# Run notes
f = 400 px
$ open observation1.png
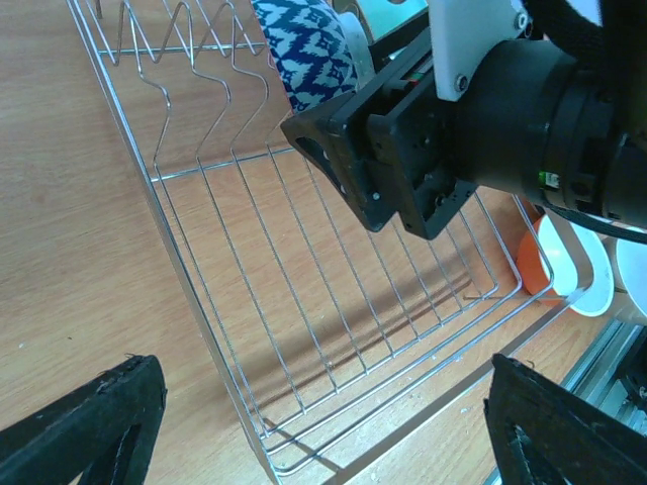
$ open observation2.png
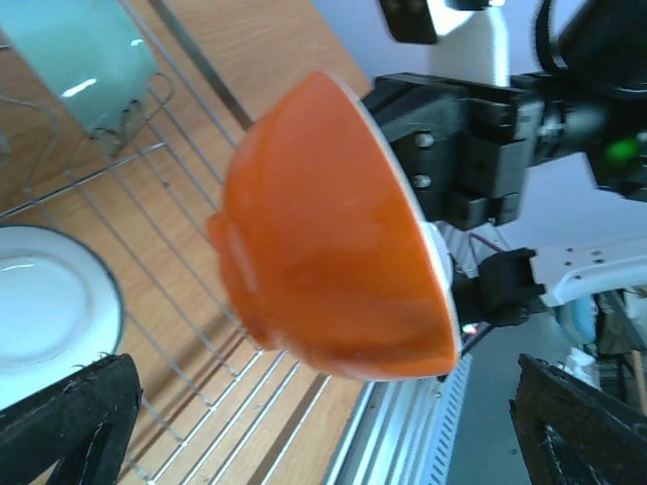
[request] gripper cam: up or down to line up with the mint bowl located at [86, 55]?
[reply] Up from the camera's view.
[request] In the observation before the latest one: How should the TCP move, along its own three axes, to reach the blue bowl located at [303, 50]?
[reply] Shift 1.2 cm left, 7.1 cm up and 15.5 cm forward.
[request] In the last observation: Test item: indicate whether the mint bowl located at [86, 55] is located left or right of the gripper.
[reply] Pretty sure it's left.
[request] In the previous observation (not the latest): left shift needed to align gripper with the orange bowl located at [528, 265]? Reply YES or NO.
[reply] NO.
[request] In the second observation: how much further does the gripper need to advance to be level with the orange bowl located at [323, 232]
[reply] 2.5 cm from the fingertips.
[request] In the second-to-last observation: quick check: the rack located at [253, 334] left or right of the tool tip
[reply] The rack located at [253, 334]? left.
